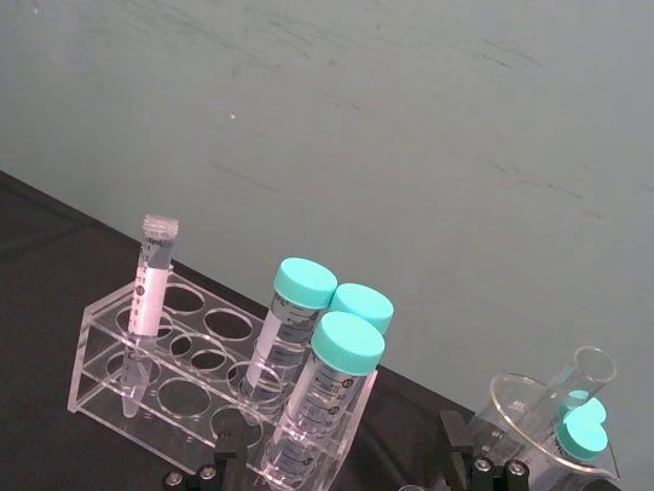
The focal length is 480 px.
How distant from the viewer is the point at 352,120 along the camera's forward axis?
2.373 ft

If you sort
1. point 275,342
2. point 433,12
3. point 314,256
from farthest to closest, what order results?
point 314,256, point 433,12, point 275,342

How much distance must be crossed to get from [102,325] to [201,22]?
2.062 ft

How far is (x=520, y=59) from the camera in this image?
2.063 feet

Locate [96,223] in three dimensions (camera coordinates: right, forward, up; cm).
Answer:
(-22.7, 46.5, 2.2)

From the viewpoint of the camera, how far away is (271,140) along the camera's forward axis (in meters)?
0.770

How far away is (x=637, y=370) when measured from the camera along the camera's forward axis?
0.712 m

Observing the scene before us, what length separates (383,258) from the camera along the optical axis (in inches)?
30.88

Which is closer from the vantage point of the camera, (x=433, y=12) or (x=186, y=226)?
(x=433, y=12)

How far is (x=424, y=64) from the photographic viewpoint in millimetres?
667

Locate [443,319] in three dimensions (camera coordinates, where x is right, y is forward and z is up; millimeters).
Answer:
(193, 791, -124)

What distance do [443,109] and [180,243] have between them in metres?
0.517

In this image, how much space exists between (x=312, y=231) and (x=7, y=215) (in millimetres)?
463

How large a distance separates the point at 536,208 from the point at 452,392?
356mm

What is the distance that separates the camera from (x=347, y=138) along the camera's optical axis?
0.734m

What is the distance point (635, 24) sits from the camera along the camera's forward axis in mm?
582

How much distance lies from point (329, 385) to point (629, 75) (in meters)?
0.596

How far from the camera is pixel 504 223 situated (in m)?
0.704

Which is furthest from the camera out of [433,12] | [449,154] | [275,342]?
[449,154]

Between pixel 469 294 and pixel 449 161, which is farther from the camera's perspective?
pixel 469 294

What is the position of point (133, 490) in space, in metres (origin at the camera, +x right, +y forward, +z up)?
(-0.106, 0.252, -0.134)

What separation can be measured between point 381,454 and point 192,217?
629 mm

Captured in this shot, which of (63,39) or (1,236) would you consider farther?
(63,39)
